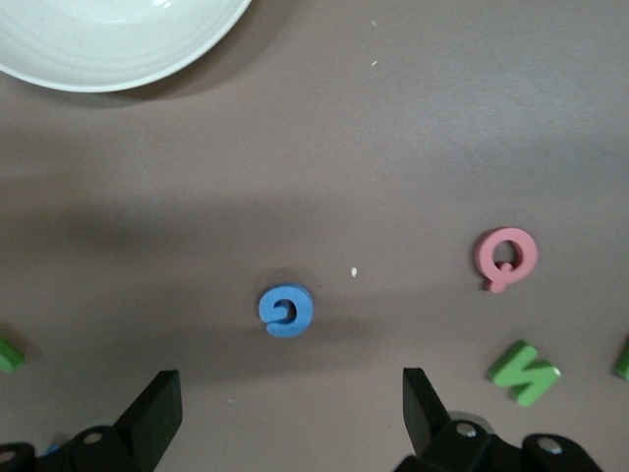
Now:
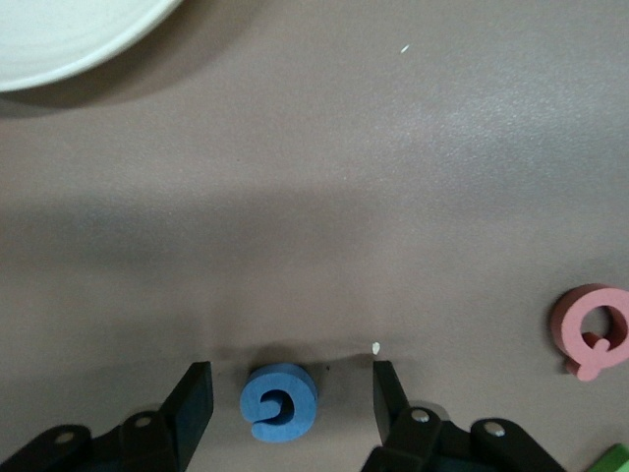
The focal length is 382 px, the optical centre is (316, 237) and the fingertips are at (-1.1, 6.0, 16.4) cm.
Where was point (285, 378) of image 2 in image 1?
[290, 291]
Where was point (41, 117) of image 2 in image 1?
[121, 108]
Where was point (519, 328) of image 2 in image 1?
[452, 258]
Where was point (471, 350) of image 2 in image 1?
[420, 274]
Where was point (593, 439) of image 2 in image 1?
[503, 337]
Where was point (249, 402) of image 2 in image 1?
[265, 308]
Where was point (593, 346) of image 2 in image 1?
[500, 268]
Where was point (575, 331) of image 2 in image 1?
[489, 258]
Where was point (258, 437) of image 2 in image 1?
[272, 333]
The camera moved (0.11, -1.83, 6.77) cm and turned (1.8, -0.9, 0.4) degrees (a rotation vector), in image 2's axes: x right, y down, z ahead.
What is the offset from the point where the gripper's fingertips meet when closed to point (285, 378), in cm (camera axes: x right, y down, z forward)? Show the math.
In image 1: (290, 291)
Lens distortion: small
With the camera's turn undone = (290, 291) rotated by (-1.8, 0.9, -0.4) degrees = (296, 303)
Shift in y = 303 − 378 = -75 px
Pixels from centre = 303 − 237 = 66 px
Depth = (focal length × move down − pixels from centre × move ahead) / shift = (382 × (-1.83) − 66 × 6.77) / (-75) = (-699.06 − 446.82) / (-75) = -1145.88 / (-75) = 15.3 cm
Right of the camera = (x − centre x) × depth / focal length = (285 − 316) × 15.3 / 382 = -1.2 cm
Down from the camera = (y − centre y) × depth / focal length = (378 − 237) × 15.3 / 382 = 5.6 cm
Offset = (right, down, depth) − fingertips = (-1.2, 5.6, 15.3) − (-1.1, 6.0, 16.4) = (-0.1, -0.4, -1.1) cm
Between the fingers? yes
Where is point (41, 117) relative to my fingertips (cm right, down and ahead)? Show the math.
In image 1: (121, 108)
Lens distortion: small
With the camera's turn undone = (121, 108) rotated by (-1.8, 0.9, -0.4) degrees = (130, 123)
Shift in x = 130 − 41 = 89 px
Pixels from centre = 130 − 316 = -186 px
Depth = (focal length × move right − pixels from centre × move ahead) / shift = (382 × 0.11 − (-186) × 6.77) / 89 = (42.02 − (-1259.22)) / 89 = 1301.24 / 89 = 14.6 cm
Right of the camera ≈ -10.7 cm
Down from the camera ≈ -4.7 cm
Offset = (right, down, depth) − fingertips = (-10.7, -4.7, 14.6) − (-1.1, 6.0, 16.4) = (-9.6, -10.7, -1.8) cm
Between the fingers? no
